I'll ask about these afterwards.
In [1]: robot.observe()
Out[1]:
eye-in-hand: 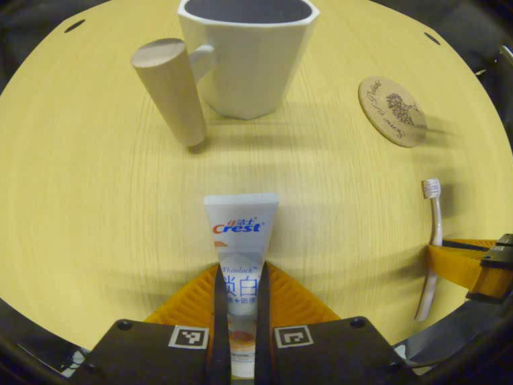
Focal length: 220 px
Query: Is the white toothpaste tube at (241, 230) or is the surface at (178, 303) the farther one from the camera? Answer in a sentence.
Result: Of the white toothpaste tube at (241, 230) and the surface at (178, 303), the one sitting further away is the white toothpaste tube at (241, 230).
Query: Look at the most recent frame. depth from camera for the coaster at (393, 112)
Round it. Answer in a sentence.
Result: The distance from the camera to the coaster at (393, 112) is 0.17 m.
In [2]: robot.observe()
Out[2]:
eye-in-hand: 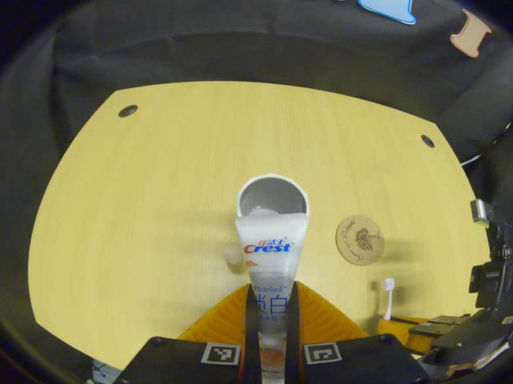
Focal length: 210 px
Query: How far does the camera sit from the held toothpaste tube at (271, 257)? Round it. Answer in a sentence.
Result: Measured from the camera, the held toothpaste tube at (271, 257) is 0.12 m away.
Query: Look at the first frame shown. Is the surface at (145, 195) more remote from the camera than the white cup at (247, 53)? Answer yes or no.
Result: yes
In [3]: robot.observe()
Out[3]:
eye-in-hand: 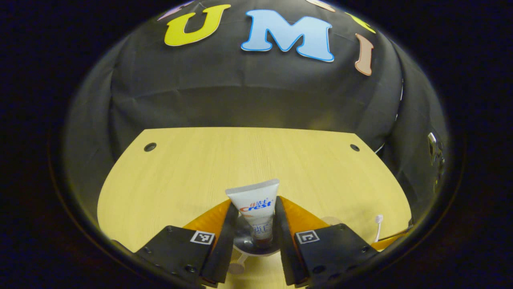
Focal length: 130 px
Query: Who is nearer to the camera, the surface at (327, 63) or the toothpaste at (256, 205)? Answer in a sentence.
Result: The nearer to the camera, of the surface at (327, 63) and the toothpaste at (256, 205), is the toothpaste at (256, 205).
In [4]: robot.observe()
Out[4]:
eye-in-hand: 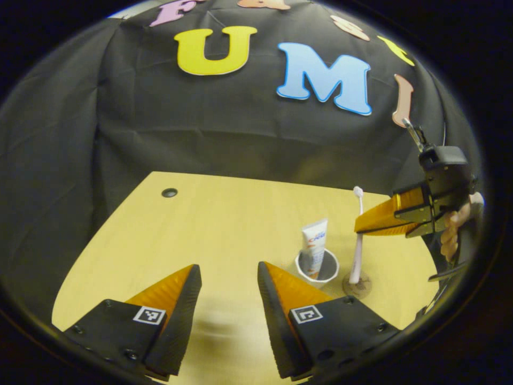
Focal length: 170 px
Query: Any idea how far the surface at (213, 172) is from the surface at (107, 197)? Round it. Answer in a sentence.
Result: Taking depth into account, the surface at (213, 172) and the surface at (107, 197) are 0.71 m apart.
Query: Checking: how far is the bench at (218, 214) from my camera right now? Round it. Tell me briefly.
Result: The depth at the bench at (218, 214) is 0.49 m.
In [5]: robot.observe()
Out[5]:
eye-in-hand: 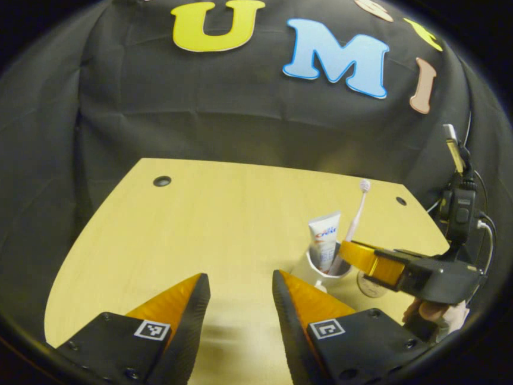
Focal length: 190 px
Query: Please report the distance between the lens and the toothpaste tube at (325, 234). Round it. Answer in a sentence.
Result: The photo places the toothpaste tube at (325, 234) at a depth of 0.23 m.
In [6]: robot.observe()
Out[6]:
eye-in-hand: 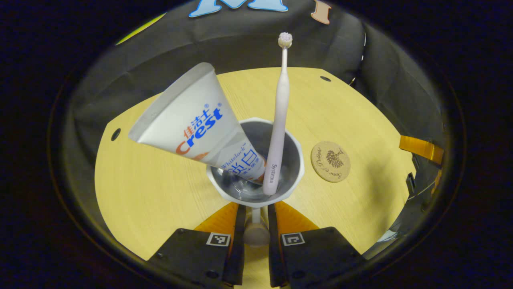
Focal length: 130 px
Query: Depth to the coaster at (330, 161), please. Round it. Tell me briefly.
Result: The coaster at (330, 161) sits 0.22 m from the camera.
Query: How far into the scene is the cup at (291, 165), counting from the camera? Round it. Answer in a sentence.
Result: The cup at (291, 165) appears at a camera distance of 0.12 m.
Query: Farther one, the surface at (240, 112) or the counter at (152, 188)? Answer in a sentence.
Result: Between the surface at (240, 112) and the counter at (152, 188), the object deeper in the scene is the surface at (240, 112).
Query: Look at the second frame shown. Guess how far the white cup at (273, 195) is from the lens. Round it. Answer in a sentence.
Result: From the lens, the white cup at (273, 195) is about 0.26 m away.
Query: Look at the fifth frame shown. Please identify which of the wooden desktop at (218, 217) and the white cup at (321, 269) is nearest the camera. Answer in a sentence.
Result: Of the two, the wooden desktop at (218, 217) and the white cup at (321, 269), the one nearest the camera is the white cup.
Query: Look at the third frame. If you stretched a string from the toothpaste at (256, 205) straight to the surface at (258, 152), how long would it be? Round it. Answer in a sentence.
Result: The distance from the toothpaste at (256, 205) to the surface at (258, 152) is 0.34 m.
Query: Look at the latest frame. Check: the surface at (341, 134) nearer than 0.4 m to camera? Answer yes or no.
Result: yes
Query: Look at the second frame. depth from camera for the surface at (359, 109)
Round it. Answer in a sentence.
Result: The surface at (359, 109) has a depth from the camera of 0.51 m.
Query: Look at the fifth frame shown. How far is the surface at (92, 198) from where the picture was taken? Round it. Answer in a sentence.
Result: The range from the camera to the surface at (92, 198) is 0.75 m.
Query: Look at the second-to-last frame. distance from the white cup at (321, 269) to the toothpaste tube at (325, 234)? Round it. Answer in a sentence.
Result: Between the white cup at (321, 269) and the toothpaste tube at (325, 234), the distance is 0.08 m.
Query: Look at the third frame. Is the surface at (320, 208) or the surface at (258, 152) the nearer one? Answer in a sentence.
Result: From the camera's viewpoint, the closer of the surface at (320, 208) and the surface at (258, 152) is the surface at (320, 208).
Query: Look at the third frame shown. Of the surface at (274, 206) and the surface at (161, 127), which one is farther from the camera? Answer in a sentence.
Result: When the surface at (161, 127) and the surface at (274, 206) are compared by camera distance, the farther is the surface at (161, 127).
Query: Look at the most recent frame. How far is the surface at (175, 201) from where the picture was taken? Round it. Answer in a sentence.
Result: The distance between the lens and the surface at (175, 201) is 0.17 m.
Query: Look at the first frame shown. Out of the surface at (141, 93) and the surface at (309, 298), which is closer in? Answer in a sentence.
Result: Comparing the surface at (141, 93) and the surface at (309, 298), the smaller distance from the camera belongs to the surface at (309, 298).
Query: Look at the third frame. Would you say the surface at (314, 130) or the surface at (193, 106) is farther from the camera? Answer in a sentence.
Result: Measured from the camera, the farther of the surface at (314, 130) and the surface at (193, 106) is the surface at (314, 130).
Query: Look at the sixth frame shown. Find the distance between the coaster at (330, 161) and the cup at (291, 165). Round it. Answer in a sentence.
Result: From the coaster at (330, 161) to the cup at (291, 165) it is 0.15 m.
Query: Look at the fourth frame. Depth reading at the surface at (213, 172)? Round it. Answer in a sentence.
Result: The camera is separated from the surface at (213, 172) by 0.72 m.
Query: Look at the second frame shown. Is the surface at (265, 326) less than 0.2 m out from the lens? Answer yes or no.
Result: yes
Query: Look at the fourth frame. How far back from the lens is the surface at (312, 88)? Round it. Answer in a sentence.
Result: The surface at (312, 88) lies at roughly 0.55 m from the camera.
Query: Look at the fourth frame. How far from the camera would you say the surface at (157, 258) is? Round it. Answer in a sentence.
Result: The surface at (157, 258) lies at roughly 0.31 m from the camera.
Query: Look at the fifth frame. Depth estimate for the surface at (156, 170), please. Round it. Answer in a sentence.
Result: The z-distance from the camera to the surface at (156, 170) is 0.61 m.
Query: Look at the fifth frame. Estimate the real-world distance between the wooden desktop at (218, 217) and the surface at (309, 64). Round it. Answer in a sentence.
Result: Taking depth into account, the wooden desktop at (218, 217) and the surface at (309, 64) are 0.68 m apart.
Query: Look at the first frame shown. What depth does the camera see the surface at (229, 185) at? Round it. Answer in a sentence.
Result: The camera is separated from the surface at (229, 185) by 0.15 m.
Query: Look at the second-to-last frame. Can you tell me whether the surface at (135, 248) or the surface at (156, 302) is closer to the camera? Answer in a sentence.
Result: Between the surface at (156, 302) and the surface at (135, 248), the nearer to the camera turns out to be the surface at (156, 302).
